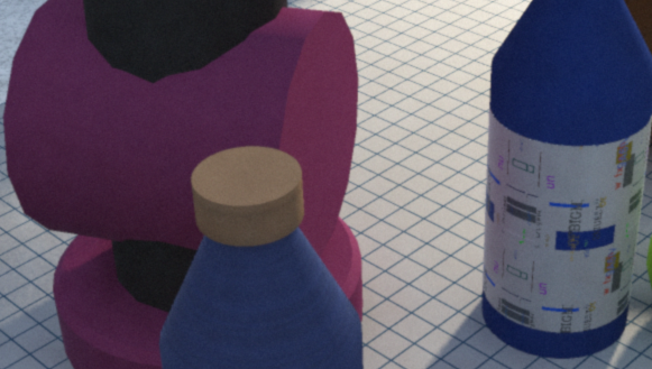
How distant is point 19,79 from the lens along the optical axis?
476 mm

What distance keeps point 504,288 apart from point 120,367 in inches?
6.62

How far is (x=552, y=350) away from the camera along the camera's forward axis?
533mm

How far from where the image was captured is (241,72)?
454 millimetres

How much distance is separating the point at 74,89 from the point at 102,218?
5.4cm

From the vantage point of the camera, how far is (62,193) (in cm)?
48.4

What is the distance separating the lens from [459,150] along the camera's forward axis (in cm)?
68.5

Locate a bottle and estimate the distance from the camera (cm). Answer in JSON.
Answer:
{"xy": [260, 325], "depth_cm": 33.1}

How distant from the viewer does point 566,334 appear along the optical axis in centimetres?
52.8

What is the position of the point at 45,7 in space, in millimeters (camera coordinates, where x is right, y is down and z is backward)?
(-114, -72, -491)

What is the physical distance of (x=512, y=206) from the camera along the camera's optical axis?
0.505m

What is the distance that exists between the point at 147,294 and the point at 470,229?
7.21 inches

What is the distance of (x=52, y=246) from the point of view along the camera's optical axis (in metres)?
0.622

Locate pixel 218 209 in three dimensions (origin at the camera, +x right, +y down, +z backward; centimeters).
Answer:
(-2.8, 0.6, -31.9)

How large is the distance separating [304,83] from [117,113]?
7.3 cm
